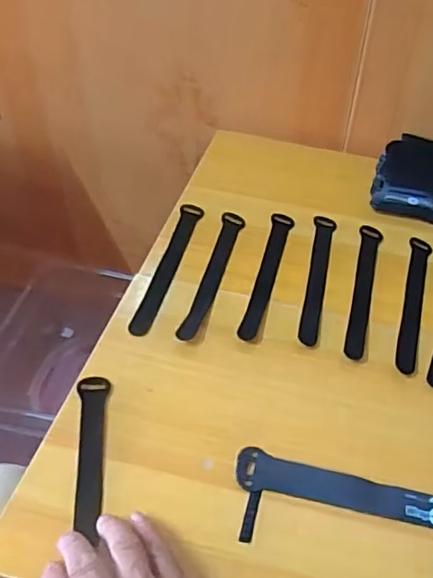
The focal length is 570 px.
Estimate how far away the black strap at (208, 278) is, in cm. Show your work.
Endpoints: (236, 214), (185, 341)
Actual span ≈ 14.4 cm
Span in pixels = sqrt((236 - 185)^2 + (341 - 214)^2) = 137 px
Depth = focal length * actual span / span in pixels = 570 * 14.4 / 137 = 59.9 cm
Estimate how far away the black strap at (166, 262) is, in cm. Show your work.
Endpoints: (194, 205), (134, 335)
Actual span ≈ 15.3 cm
Span in pixels = sqrt((194 - 134)^2 + (335 - 205)^2) = 143 px
Depth = focal length * actual span / span in pixels = 570 * 15.3 / 143 = 61.0 cm
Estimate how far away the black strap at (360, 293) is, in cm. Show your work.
Endpoints: (372, 227), (354, 360)
Actual span ≈ 14.0 cm
Span in pixels = sqrt((372 - 354)^2 + (360 - 227)^2) = 134 px
Depth = focal length * actual span / span in pixels = 570 * 14.0 / 134 = 59.6 cm
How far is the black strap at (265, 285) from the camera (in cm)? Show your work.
Endpoints: (284, 215), (246, 341)
Actual span ≈ 13.9 cm
Span in pixels = sqrt((284 - 246)^2 + (341 - 215)^2) = 132 px
Depth = focal length * actual span / span in pixels = 570 * 13.9 / 132 = 60.0 cm
